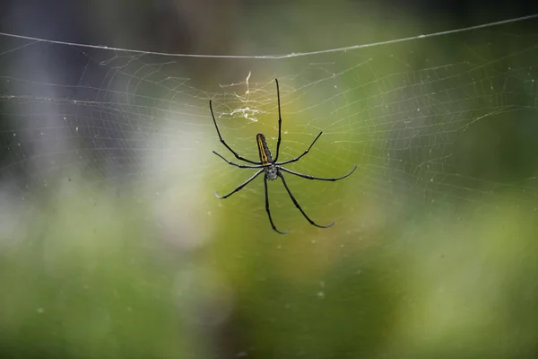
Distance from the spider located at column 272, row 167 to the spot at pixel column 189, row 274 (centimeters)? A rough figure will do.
24 centimeters

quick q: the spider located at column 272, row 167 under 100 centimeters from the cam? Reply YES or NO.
YES

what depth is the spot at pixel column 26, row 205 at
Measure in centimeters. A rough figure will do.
75 centimeters

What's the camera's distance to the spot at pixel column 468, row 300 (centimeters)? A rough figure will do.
73 centimeters

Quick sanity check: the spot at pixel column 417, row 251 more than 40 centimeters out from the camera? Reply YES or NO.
YES

